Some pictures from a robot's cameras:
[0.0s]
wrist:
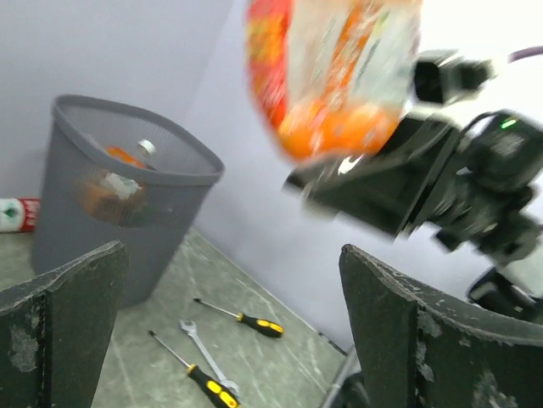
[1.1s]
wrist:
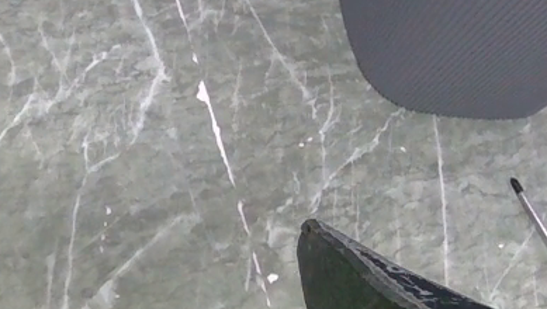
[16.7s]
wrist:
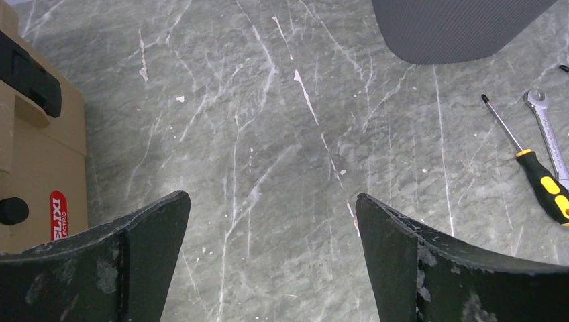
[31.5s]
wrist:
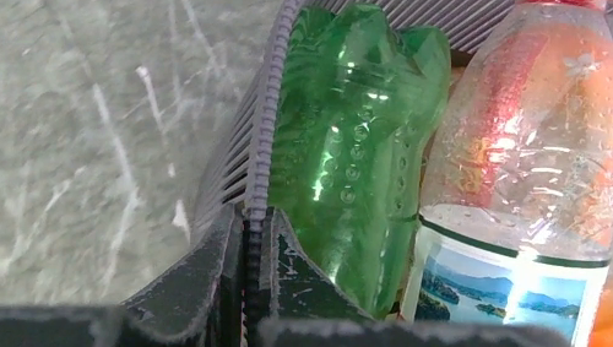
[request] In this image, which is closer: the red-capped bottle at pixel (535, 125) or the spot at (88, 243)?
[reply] red-capped bottle at pixel (535, 125)
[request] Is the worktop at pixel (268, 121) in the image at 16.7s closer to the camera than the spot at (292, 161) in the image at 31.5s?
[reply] No
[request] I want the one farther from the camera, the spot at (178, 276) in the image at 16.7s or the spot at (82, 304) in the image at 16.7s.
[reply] spot at (178, 276) in the image at 16.7s
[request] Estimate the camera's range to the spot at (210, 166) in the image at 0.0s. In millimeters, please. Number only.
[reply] 652
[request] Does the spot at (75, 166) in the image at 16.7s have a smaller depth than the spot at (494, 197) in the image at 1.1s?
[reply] Yes
